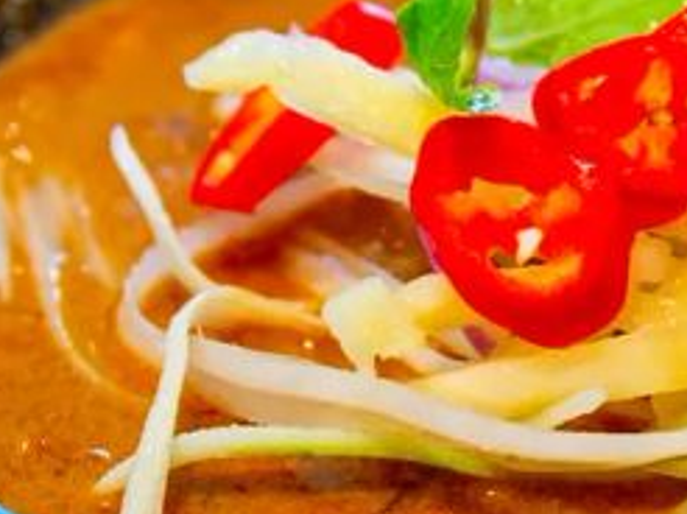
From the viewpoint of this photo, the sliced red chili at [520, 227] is 354 millimetres away.
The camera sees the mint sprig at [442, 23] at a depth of 367 millimetres.
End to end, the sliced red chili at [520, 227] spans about 25 millimetres.
